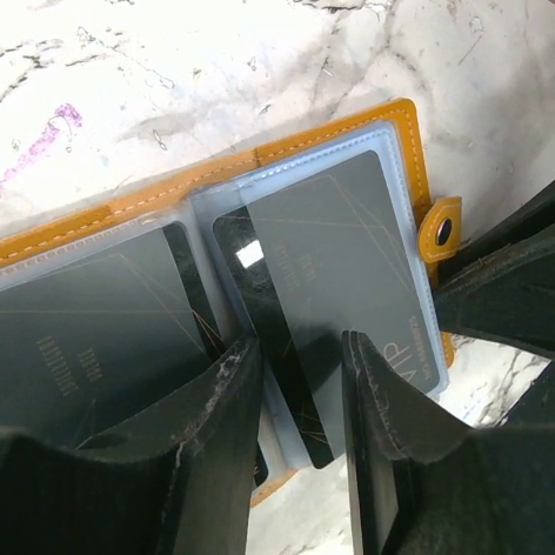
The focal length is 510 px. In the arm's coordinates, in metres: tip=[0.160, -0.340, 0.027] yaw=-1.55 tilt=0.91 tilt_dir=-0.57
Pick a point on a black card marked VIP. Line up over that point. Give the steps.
Black card marked VIP: pixel (88, 340)
Going straight down, the gripper lands at: (300, 341)
Gap right in the picture ≈ -0.058 m
Gap up in the picture ≈ 0.008 m
Picture right, in the arm's axes = (cos(yaw), sin(yaw)) = (cos(-1.55), sin(-1.55)) = (0.021, -1.000)
Picture up, in the arm's axes = (-sin(yaw), cos(yaw)) = (1.000, 0.021)
Move = gap right × picture right + gap up × picture up = -0.058 × (0.021, -1.000) + 0.008 × (1.000, 0.021) = (0.007, 0.058) m
Target = tip + move = (0.160, -0.340) + (0.007, 0.058) = (0.167, -0.282) m
Distance to move = √(0.007² + 0.058²) = 0.058 m
Already lined up (within 0.02 m)? 0.058 ≥ 0.02, so no
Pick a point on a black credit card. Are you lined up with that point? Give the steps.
Black credit card: pixel (309, 242)
Going straight down, the gripper lands at: (300, 341)
Gap right in the picture ≈ 0.003 m
Gap up in the picture ≈ 0.029 m
Picture right, in the arm's axes = (cos(yaw), sin(yaw)) = (cos(-1.55), sin(-1.55)) = (0.021, -1.000)
Picture up, in the arm's axes = (-sin(yaw), cos(yaw)) = (1.000, 0.021)
Move = gap right × picture right + gap up × picture up = 0.003 × (0.021, -1.000) + 0.029 × (1.000, 0.021) = (0.029, -0.002) m
Target = tip + move = (0.160, -0.340) + (0.029, -0.002) = (0.189, -0.342) m
Distance to move = √(0.029² + (-0.002)²) = 0.029 m
Lined up (within 0.02 m)? 0.029 ≥ 0.02, so no
